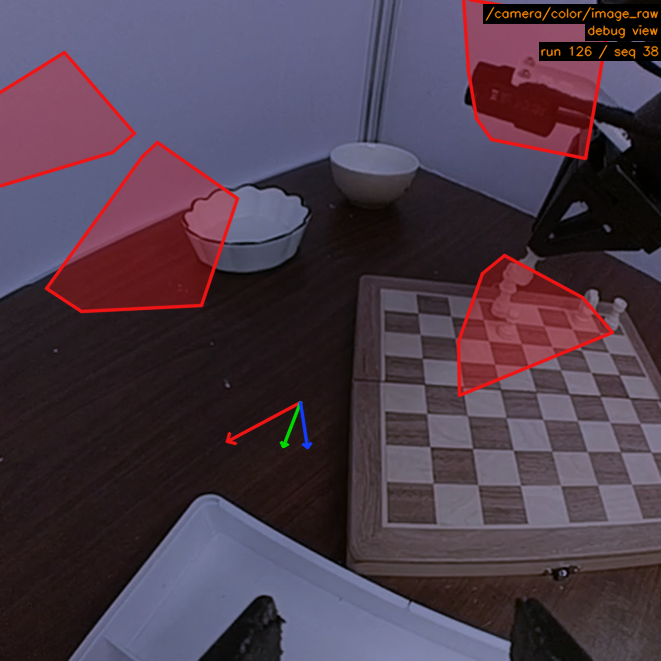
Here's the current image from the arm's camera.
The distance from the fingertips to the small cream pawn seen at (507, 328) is 14.6 inches.
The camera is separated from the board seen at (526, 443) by 13.8 inches.
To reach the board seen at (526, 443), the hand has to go right.
